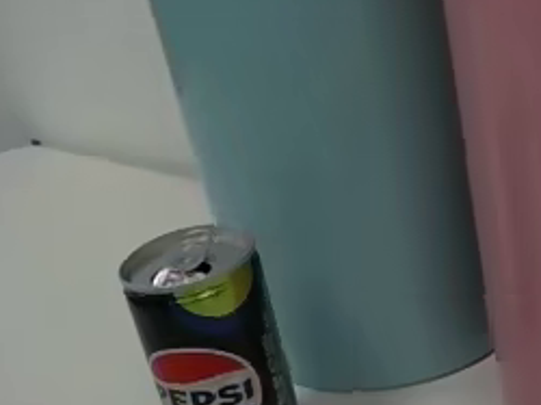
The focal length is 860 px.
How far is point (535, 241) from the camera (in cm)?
26.8
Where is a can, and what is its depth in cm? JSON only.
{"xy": [208, 330], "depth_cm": 30.7}
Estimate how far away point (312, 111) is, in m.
0.334
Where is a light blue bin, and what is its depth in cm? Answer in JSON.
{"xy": [306, 46], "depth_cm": 32.1}
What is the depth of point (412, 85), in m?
0.331
